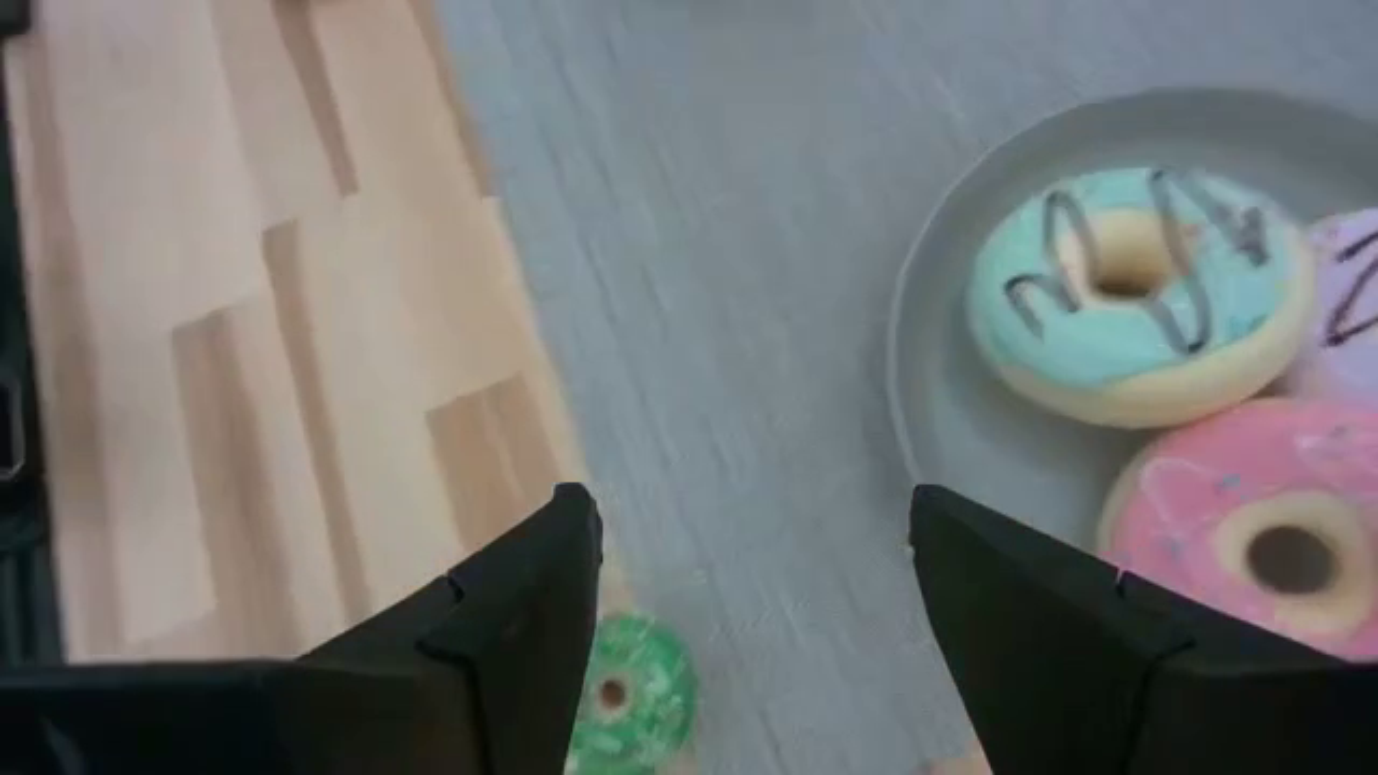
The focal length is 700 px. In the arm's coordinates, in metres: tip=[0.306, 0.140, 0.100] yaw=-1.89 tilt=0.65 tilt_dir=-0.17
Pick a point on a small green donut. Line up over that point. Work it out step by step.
Small green donut: at (627, 694)
Where the gripper would land: (766, 551)
Offset right in the image ≈ -0.040 m
Offset up in the image ≈ -0.039 m
Image right, in the arm's axes = (cos(yaw), sin(yaw)) = (cos(-1.89), sin(-1.89)) = (-0.314, -0.949)
Image up, in the arm's axes = (-sin(yaw), cos(yaw)) = (0.949, -0.314)
Move = offset right × image right + offset up × image up = -0.040 × (-0.314, -0.949) + (-0.039) × (0.949, -0.314) = (-0.024, 0.050) m
Target = tip + move = (0.306, 0.140) + (-0.024, 0.050) = (0.282, 0.190) m
Length of the move = √((-0.024)² + 0.050²) = 0.055 m
Already lined up (within 0.02 m)? 0.055 ≥ 0.02, so no
